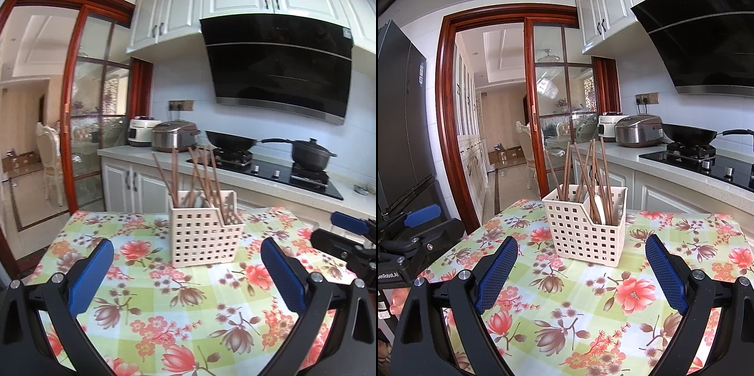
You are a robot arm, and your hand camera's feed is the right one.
Tell me the distance from the viewpoint to pixel x=553, y=131. Answer in m. Return JSON.
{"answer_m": 1.56}
In this picture, how far from the camera is pixel x=629, y=299? Answer in m. Return JSON.
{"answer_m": 0.25}
What distance is there between pixel x=440, y=187 and pixel x=553, y=131? Answer in m. Return JSON.
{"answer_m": 1.10}
Camera distance of pixel x=440, y=187? Answer in m. Return JSON.
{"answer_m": 1.19}
Work out which of pixel x=551, y=121 and pixel x=524, y=164 is closer to the camera. Return JSON.
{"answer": "pixel x=551, y=121"}
How far off is pixel x=527, y=302 from whoever took this picture? Answer in m. Return JSON.
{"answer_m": 0.28}
